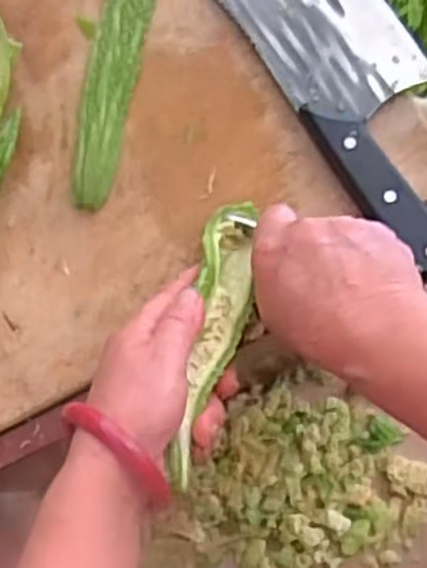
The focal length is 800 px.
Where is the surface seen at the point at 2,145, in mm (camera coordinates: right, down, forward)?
(-132, -86, 502)

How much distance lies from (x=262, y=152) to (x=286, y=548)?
34.6cm

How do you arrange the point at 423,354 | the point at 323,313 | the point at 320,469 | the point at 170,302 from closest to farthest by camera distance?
the point at 423,354 → the point at 323,313 → the point at 170,302 → the point at 320,469

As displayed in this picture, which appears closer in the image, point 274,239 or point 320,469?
point 274,239

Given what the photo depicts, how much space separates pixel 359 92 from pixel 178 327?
0.616ft

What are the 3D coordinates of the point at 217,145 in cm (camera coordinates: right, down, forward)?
(0.1, -8.4, 51.6)

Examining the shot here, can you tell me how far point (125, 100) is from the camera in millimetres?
520

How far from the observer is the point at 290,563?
0.669m

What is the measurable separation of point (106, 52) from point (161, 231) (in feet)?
0.386

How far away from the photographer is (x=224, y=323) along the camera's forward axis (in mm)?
459

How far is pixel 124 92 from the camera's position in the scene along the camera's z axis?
51.8 centimetres

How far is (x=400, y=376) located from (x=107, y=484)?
0.146 m

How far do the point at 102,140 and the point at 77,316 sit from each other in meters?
0.110

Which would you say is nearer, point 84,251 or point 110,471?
point 110,471

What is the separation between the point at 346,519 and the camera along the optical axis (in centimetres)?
67.0

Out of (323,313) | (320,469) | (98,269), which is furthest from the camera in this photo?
(320,469)

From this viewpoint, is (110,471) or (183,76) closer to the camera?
(110,471)

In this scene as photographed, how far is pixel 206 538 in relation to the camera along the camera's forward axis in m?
0.672

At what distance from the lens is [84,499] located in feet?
1.218

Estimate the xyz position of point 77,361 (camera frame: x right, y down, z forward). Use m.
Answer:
(-0.084, 0.048, 0.490)

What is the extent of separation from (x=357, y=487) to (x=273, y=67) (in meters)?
0.357

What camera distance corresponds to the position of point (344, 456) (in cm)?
68.6

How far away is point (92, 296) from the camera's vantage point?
49.9 centimetres
